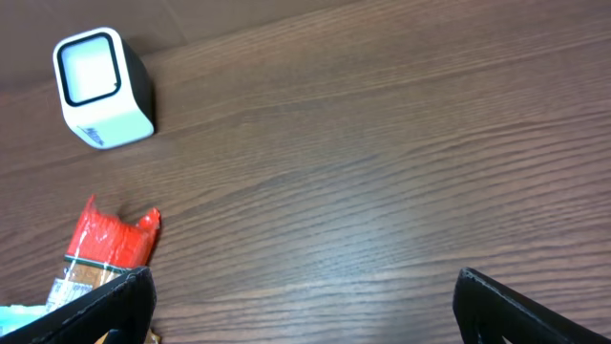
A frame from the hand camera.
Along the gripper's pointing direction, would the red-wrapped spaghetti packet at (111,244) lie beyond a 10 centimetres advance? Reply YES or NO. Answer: YES
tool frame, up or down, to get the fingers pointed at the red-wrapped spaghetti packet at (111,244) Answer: down
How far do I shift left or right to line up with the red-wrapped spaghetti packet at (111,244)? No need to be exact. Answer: left: 0.19 metres
